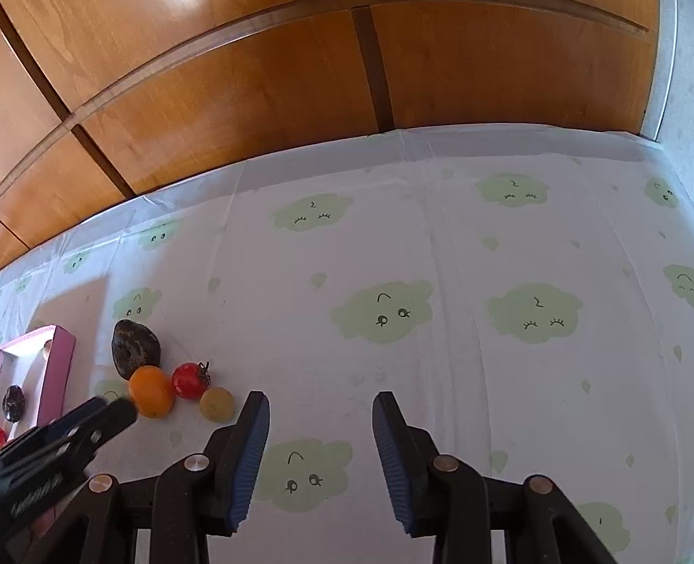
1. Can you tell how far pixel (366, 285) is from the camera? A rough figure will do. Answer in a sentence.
The camera is 0.23m from pixel (366, 285).
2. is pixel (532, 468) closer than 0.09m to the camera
No
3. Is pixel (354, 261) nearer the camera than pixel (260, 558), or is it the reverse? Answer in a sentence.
Pixel (260, 558) is the nearer one.
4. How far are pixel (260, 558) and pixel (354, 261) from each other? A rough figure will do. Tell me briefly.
Estimated: 0.21m.
